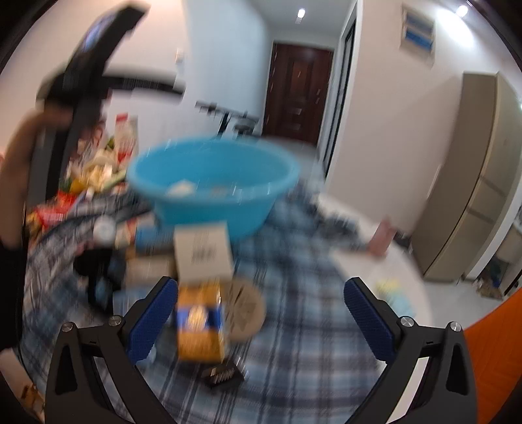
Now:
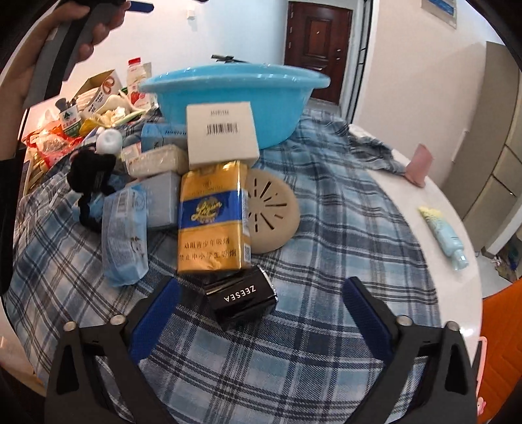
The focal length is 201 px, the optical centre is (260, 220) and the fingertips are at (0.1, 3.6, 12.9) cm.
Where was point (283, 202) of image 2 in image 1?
[253, 302]
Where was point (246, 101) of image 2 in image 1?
[223, 220]
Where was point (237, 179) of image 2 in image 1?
[217, 297]
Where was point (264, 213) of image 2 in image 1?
[239, 311]
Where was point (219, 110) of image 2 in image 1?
[200, 234]
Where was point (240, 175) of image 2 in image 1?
[220, 292]
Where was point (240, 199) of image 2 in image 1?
[220, 312]
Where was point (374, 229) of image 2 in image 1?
[327, 315]
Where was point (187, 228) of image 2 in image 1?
[183, 330]
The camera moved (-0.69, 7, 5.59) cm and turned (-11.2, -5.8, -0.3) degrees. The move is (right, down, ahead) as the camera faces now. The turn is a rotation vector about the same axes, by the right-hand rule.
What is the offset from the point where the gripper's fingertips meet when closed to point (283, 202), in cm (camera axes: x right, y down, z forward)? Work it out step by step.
Match in image 1: (253, 302)
Lens distortion: too large to triangulate
Estimated depth: about 17.6 cm
Right of the camera = (x - centre x) * depth / focal length = (283 - 260) * 17.6 / 201 = 2.0 cm
Down from the camera = (y - centre y) * depth / focal length = (202 - 220) * 17.6 / 201 = -1.6 cm
From the fingertips = (right, down, depth) - fingertips = (2.0, -1.6, 17.6) - (0.1, 3.6, 12.9) = (1.9, -5.2, 4.7) cm
If I closed now, would that point be between the fingertips? no
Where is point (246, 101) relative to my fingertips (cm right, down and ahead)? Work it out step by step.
Match in image 1: (223, 220)
Lens distortion: too large to triangulate
Estimated depth: about 19.2 cm
Right of the camera: about -1.5 cm
Down from the camera: about -13.0 cm
From the fingertips = (right, down, depth) - fingertips = (-1.5, -13.0, 19.2) - (0.1, 3.6, 12.9) = (-1.6, -16.6, 6.3) cm
If I closed now, would that point be between the fingertips? no
